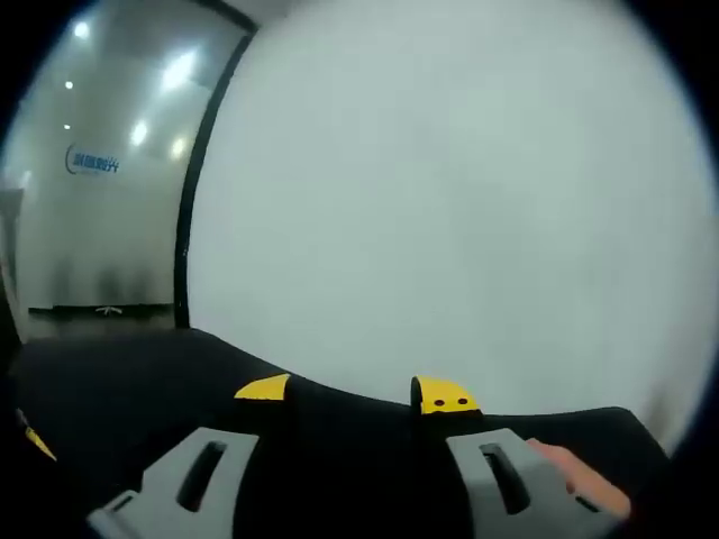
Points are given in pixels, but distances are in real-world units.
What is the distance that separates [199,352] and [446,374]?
22.18 inches

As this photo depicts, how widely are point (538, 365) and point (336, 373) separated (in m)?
0.361

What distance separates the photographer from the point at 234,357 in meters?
0.499

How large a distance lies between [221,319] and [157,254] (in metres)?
0.378

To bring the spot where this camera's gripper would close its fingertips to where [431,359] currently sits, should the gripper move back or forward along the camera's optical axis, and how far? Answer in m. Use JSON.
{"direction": "forward", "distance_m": 0.219}

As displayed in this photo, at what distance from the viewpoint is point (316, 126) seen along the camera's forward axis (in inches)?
18.20

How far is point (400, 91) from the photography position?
37.6 centimetres

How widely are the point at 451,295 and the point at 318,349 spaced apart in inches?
10.55

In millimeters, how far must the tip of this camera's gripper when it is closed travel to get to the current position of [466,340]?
257

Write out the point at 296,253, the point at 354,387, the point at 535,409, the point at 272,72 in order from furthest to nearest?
the point at 272,72, the point at 296,253, the point at 354,387, the point at 535,409

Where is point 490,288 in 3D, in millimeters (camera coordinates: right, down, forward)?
(197, 29, 311)

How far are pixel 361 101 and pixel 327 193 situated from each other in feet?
0.723

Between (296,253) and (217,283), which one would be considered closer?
(296,253)

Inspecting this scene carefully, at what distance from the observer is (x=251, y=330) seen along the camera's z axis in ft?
1.759

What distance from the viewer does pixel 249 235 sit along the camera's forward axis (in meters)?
0.541

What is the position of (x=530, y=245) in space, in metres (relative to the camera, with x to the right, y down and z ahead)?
(0.257, -0.034, 0.282)

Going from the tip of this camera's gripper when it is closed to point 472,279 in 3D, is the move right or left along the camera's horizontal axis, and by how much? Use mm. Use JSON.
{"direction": "right", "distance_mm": 160}

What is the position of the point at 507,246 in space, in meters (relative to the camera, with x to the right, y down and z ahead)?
(0.221, -0.032, 0.300)

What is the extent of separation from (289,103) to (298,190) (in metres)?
0.286

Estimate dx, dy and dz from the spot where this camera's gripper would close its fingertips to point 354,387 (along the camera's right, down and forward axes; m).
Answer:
(-0.016, 0.169, 0.278)

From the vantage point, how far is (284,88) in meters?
0.527

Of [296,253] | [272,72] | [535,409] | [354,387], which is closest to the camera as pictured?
[535,409]

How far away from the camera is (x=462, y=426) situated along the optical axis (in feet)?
0.199

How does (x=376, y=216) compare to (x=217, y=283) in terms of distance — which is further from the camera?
(x=217, y=283)

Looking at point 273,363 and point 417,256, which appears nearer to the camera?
point 417,256

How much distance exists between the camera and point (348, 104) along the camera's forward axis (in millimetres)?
427

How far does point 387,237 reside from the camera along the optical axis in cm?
38.5
